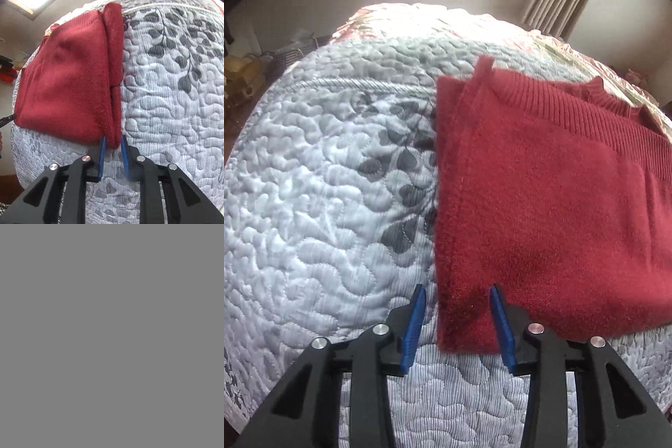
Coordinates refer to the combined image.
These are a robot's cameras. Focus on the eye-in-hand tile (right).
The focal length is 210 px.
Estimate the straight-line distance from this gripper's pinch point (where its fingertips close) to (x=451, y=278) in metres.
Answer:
0.009

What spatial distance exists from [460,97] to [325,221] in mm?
158

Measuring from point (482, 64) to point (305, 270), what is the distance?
246 millimetres

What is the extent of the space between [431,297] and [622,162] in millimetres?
260

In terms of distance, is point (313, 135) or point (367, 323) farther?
point (313, 135)

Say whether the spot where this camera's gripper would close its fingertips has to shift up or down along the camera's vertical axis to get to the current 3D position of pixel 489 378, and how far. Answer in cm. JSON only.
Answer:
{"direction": "down", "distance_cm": 8.0}

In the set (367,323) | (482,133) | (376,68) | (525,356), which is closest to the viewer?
(525,356)

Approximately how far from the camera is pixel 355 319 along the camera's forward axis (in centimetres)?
12.6

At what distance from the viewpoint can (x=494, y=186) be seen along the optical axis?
0.505 ft

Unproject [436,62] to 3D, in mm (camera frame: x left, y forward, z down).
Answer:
(18, 208, -202)

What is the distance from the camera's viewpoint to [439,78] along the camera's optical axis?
0.181 metres

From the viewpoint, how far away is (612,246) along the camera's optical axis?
15.8cm

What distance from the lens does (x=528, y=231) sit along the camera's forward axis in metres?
0.150

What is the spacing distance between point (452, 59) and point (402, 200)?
0.203 metres

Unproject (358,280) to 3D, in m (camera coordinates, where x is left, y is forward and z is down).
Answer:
(0.064, 0.138, 0.039)

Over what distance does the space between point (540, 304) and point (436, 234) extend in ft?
0.301

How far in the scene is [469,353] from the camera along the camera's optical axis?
0.135m

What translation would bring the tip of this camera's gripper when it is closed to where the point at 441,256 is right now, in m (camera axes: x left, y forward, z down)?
(0.010, 0.007, -0.020)

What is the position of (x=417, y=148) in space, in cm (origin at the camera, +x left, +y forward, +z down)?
(2.8, 18.6, -7.0)

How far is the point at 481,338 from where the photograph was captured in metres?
0.129

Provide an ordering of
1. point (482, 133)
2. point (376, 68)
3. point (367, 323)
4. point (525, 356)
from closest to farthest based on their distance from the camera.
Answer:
point (525, 356) < point (367, 323) < point (482, 133) < point (376, 68)

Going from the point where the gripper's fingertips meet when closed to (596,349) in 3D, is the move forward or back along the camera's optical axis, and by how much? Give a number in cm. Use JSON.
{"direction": "back", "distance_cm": 7.5}

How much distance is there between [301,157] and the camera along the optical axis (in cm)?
16.5

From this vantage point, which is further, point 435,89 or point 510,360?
point 435,89

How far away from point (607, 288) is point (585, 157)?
0.433 feet

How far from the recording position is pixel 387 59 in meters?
0.192
